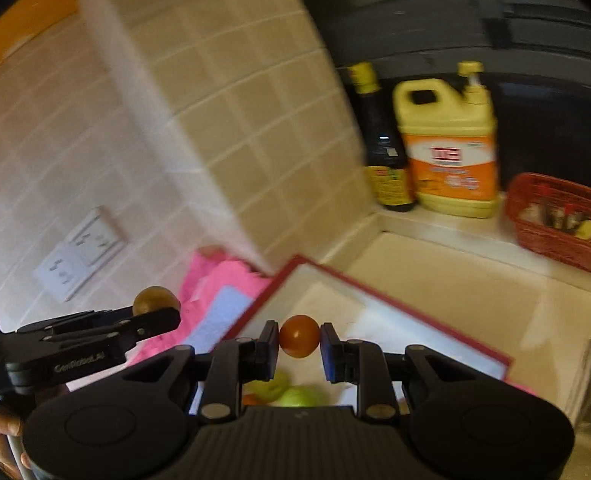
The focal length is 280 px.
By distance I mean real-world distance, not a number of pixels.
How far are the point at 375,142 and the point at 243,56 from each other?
252mm

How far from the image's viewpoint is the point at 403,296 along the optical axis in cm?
40.8

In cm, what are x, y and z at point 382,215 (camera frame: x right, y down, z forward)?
(16.5, -4.7, 52.0)

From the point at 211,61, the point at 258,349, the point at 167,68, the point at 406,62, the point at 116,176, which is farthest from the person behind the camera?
the point at 116,176

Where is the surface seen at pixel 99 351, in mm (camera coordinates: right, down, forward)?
(-115, 62, 126)

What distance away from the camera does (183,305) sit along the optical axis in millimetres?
525

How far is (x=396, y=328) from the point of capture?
312mm

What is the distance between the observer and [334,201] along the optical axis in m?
0.472

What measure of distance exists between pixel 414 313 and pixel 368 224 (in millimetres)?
284

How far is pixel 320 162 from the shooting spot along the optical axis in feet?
1.423

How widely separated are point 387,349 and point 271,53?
417 mm

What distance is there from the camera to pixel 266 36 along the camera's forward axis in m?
0.323

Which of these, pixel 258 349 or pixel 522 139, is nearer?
pixel 258 349

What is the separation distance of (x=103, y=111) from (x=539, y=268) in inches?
29.26

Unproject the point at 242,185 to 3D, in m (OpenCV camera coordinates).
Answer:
(-0.070, -0.073, 0.366)

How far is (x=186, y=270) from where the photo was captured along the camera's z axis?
542mm

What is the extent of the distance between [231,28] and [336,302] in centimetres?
40.5

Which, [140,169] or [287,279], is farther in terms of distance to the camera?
[140,169]

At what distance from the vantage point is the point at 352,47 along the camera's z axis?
0.387 metres

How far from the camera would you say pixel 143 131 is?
427 mm

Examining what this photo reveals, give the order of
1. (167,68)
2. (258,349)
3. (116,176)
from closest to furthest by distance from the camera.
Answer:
(258,349), (167,68), (116,176)

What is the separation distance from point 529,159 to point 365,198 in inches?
12.25

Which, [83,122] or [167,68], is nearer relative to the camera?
[167,68]
